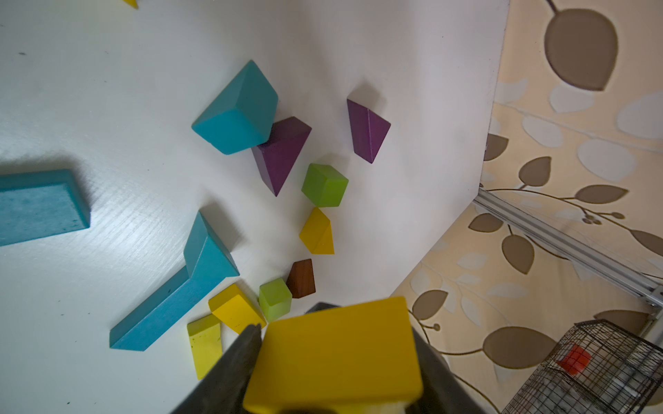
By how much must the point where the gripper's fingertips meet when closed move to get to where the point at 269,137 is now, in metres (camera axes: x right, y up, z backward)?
(-0.044, 0.097, -0.071)

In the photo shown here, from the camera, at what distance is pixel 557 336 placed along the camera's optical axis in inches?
20.45

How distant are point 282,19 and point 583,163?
21.44 inches

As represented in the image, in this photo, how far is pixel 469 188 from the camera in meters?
0.578

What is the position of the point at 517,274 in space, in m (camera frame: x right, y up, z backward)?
(0.482, -0.163, -0.598)

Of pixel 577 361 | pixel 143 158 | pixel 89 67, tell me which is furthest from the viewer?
pixel 577 361

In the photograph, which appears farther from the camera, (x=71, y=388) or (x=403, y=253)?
(x=403, y=253)

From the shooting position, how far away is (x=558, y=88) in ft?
1.154

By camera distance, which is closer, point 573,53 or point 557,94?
point 573,53

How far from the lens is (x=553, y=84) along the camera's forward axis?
352 millimetres

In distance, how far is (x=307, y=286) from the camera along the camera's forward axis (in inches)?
11.77

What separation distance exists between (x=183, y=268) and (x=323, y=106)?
17.9 cm

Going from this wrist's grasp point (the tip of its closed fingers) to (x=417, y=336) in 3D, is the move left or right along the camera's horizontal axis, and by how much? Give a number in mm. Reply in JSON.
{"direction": "right", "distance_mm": 27}

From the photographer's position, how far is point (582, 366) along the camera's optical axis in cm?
40.0

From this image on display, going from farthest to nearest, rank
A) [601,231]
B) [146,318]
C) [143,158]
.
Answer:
1. [601,231]
2. [146,318]
3. [143,158]

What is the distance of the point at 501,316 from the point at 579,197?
12.06 inches

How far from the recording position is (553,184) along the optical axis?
1.594 ft

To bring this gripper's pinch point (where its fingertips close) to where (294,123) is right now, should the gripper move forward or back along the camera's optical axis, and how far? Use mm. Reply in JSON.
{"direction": "forward", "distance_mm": 83}

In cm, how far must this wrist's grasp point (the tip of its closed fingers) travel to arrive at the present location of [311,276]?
21.5

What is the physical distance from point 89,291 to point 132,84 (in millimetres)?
141

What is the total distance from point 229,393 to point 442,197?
1.683 feet

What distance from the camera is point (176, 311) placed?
20.2cm

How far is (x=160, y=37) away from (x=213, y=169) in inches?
3.04

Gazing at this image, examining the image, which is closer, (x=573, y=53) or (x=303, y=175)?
(x=303, y=175)

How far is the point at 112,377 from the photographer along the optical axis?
21.5cm

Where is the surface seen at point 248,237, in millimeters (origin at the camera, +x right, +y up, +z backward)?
(-81, -28, -227)

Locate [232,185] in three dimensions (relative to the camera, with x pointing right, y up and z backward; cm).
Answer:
(-8.0, 1.6, -18.9)
